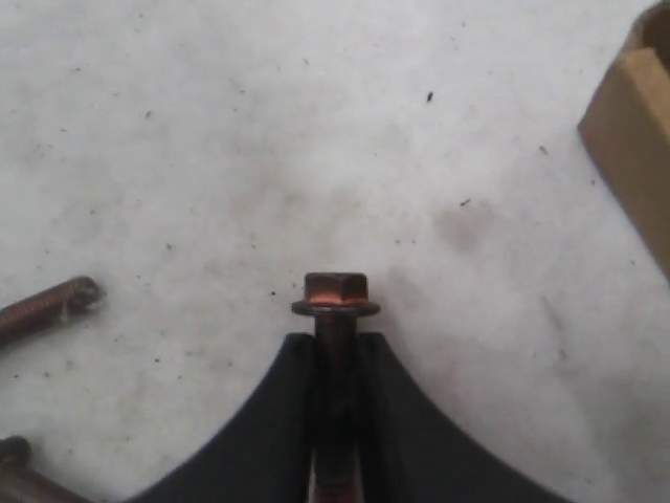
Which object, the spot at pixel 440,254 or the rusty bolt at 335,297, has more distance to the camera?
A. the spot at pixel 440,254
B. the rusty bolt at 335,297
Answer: A. the spot at pixel 440,254
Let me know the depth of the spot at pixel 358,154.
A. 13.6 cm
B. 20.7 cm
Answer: A. 13.6 cm
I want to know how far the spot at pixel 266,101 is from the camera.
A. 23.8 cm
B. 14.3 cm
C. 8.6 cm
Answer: B. 14.3 cm
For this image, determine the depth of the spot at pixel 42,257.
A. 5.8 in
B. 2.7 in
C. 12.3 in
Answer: A. 5.8 in
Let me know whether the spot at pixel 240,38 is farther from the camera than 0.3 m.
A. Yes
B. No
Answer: B. No
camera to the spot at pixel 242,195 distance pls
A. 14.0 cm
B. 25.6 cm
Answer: A. 14.0 cm
